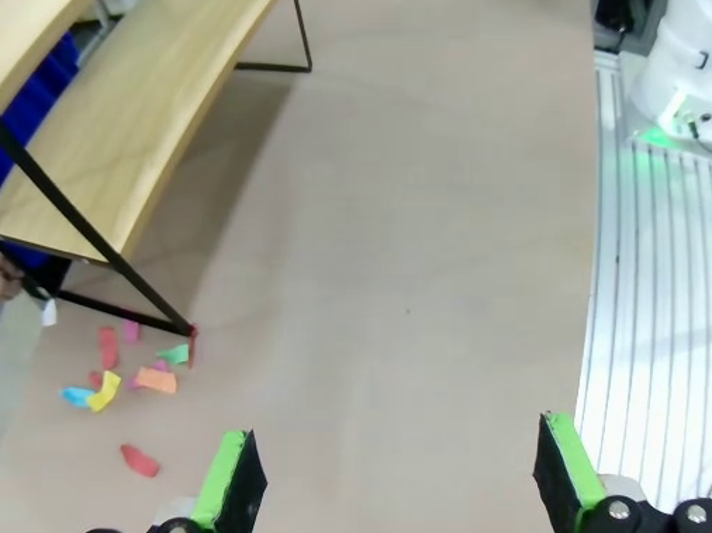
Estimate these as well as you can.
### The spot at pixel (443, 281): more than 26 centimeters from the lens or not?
Yep

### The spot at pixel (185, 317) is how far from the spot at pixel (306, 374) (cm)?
Roughly 15.1 centimeters in a straight line.

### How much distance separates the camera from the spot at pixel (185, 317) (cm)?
I'd estimate 52.7 centimeters.

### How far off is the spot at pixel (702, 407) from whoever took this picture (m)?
I'd say 0.545 meters.

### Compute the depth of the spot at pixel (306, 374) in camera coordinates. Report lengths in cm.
Roughly 48.5 centimeters from the viewpoint.

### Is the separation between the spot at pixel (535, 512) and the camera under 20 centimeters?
Nope

